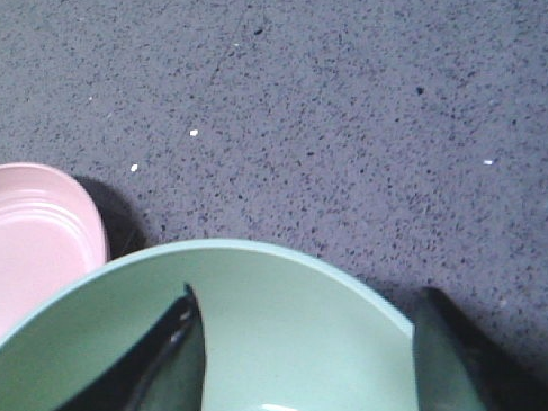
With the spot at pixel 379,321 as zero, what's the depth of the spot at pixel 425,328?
approximately -0.066 metres
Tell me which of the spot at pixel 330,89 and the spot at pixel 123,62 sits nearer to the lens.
the spot at pixel 330,89
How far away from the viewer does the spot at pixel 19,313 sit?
approximately 0.324 metres
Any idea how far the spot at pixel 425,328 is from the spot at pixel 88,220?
approximately 0.260 metres
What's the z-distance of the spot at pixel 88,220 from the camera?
approximately 0.320 metres
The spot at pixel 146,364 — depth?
approximately 0.089 metres
